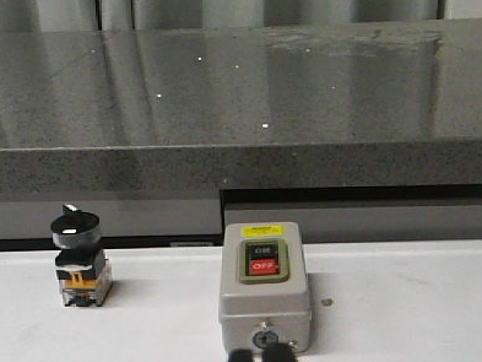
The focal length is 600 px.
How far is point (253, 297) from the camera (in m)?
0.382
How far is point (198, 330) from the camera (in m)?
0.433
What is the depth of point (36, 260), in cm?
53.0
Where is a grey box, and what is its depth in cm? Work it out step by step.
Position in the image: (265, 285)
Opposite edges: (220, 289), (309, 286)
Size in the image = sqrt((309 - 220)**2 + (289 - 286)**2) = 89 px
True size ~ 5.8 cm
Distance from the camera = focal length * true size / size in the image = 600 * 5.8 / 89 = 39.1 cm
